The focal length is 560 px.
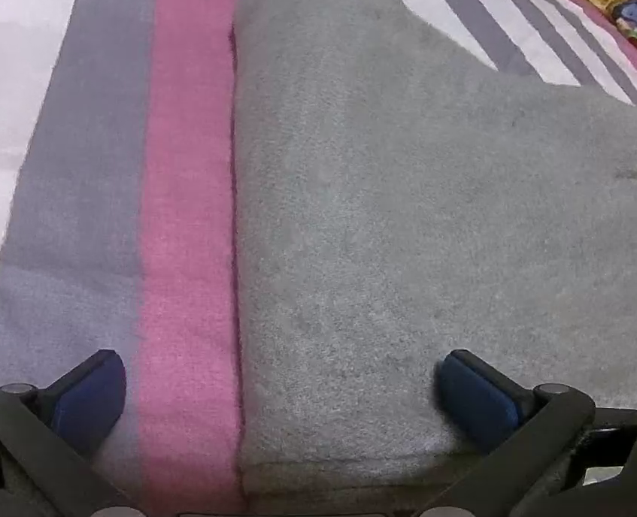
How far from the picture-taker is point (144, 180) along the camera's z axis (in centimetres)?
19.0

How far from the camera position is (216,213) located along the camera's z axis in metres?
0.192

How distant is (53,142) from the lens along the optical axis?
0.185m

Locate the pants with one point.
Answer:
[435, 186]

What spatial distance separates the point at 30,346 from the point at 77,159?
0.077m

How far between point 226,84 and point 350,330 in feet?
0.480

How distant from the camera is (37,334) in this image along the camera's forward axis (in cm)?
13.8

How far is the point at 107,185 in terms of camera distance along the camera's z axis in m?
0.182

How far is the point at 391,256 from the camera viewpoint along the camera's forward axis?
0.561 feet

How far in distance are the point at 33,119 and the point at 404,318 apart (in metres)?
0.153

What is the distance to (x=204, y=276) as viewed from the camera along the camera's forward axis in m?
0.173

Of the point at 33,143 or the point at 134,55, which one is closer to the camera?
the point at 33,143

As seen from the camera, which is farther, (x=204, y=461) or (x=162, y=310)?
(x=162, y=310)

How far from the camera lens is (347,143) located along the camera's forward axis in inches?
7.62

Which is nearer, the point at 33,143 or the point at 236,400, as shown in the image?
the point at 236,400

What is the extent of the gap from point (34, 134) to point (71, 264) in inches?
2.50

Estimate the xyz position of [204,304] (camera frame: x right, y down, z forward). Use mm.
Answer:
(-34, 14, 167)

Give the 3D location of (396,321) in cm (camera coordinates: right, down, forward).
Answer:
(2.2, 1.7, 15.4)
